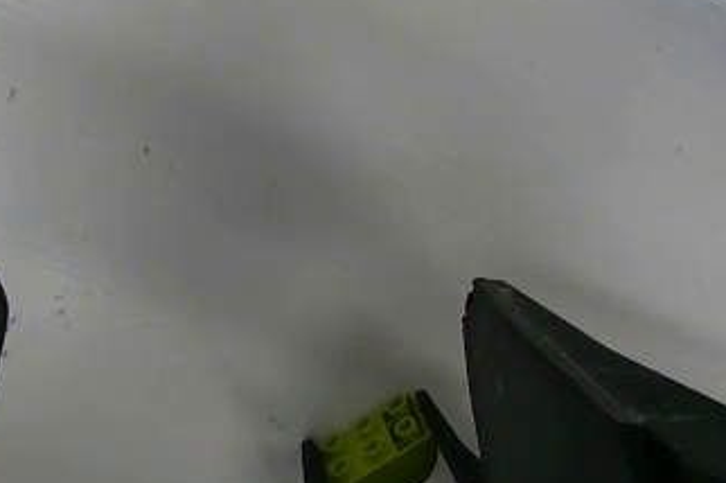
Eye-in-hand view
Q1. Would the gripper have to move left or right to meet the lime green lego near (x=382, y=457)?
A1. right

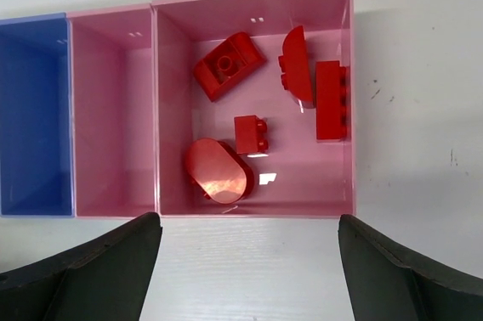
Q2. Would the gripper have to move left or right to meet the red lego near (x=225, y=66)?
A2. left

